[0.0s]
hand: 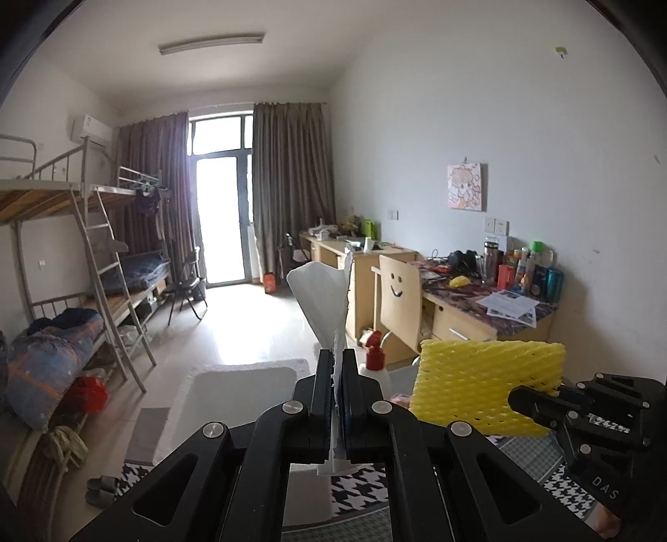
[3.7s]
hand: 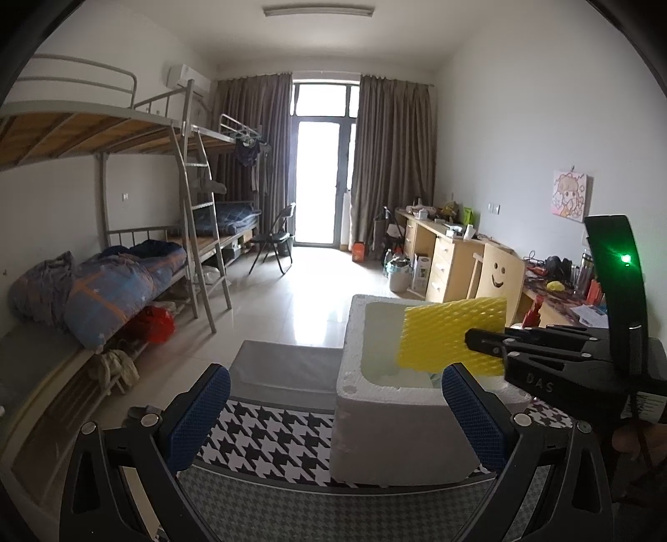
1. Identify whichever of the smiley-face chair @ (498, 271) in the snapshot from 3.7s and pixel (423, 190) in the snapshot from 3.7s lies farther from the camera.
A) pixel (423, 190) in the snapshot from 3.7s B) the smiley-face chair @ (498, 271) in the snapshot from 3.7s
A) pixel (423, 190) in the snapshot from 3.7s
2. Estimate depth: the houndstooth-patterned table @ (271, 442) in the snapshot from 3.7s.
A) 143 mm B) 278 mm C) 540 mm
B) 278 mm
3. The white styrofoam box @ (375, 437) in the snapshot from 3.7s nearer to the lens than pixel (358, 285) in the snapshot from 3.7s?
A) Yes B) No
A) Yes
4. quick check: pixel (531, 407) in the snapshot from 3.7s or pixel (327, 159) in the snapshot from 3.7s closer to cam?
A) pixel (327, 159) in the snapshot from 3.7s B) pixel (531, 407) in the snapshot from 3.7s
B) pixel (531, 407) in the snapshot from 3.7s
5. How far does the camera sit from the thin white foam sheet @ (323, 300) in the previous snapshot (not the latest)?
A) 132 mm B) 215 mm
A) 132 mm
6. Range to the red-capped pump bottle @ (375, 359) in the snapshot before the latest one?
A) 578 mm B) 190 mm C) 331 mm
C) 331 mm
